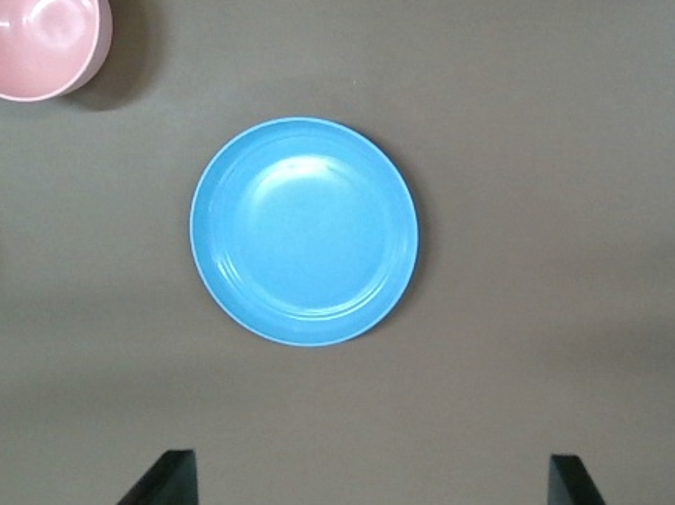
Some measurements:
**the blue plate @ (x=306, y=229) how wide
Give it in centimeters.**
20.1 cm.

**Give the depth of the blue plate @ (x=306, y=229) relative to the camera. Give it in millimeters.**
530 mm.

